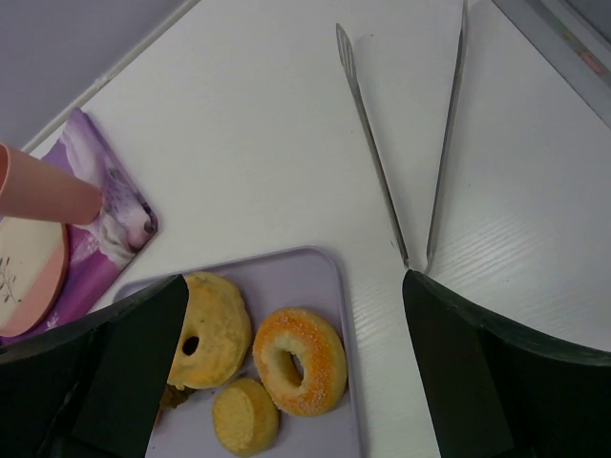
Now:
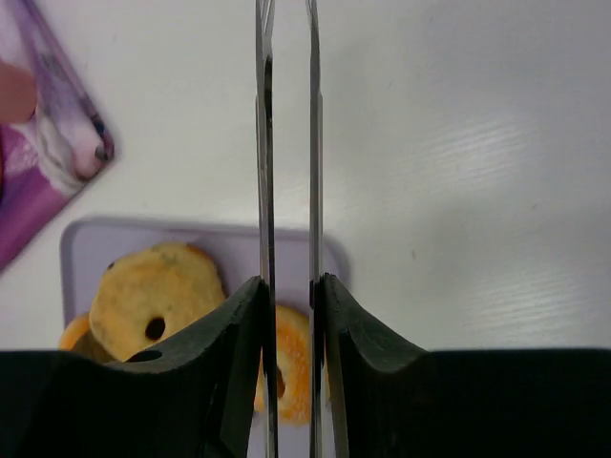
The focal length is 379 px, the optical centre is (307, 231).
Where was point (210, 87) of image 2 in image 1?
[228, 164]
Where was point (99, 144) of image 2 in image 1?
[147, 220]
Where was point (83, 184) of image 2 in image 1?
[134, 255]
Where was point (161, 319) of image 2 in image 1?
[196, 334]
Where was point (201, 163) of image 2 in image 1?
[224, 218]
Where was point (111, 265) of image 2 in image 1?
hidden
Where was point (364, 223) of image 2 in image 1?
[349, 229]
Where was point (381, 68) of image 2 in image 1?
[342, 125]
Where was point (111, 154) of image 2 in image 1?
[155, 227]
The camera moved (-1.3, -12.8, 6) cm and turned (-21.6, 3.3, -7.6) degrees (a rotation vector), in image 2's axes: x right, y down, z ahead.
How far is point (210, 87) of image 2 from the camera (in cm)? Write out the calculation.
Same point in image 1: (228, 164)
Lens distortion: small
Corrected for the turn = (228, 164) rotated by (21.6, -3.3, 7.6) degrees = (212, -19)
Shift in y = -19 − 87 = -106 px
Pixels from centre = -19 − 231 = -250 px
Depth = (focal length × move down − pixels from centre × move ahead) / shift = (379 × (-12.8) − (-250) × 6) / (-106) = (-4851.2 − (-1500)) / (-106) = -3351.2 / (-106) = 31.6 cm
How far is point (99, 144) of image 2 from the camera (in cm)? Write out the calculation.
Same point in image 1: (147, 220)
Lens distortion: small
Corrected for the turn = (147, 220) rotated by (21.6, -3.3, 7.6) degrees = (116, 39)
Shift in y = 39 − 144 = -105 px
Pixels from centre = 39 − 231 = -192 px
Depth = (focal length × move down − pixels from centre × move ahead) / shift = (379 × (-12.8) − (-192) × 6) / (-105) = (-4851.2 − (-1152)) / (-105) = -3699.2 / (-105) = 35.2 cm
